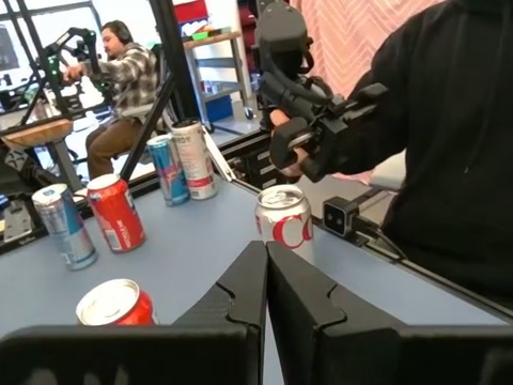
* **the white can seen at (187, 129) width estimate:** 5.4cm
* **the red can seen at (111, 199) size along longest axis:** 13.1cm
* **the red can seen at (111, 199) camera distance:** 54.3cm
* **width across the red can seen at (111, 199):** 6.2cm
* **the white can seen at (187, 129)–the silver Diet Coke can seen at (284, 210) distance:** 33.0cm
* **length (the white can seen at (187, 129)):** 15.8cm
* **the silver Diet Coke can seen at (284, 210) vs the white can seen at (187, 129) nearer:** the silver Diet Coke can
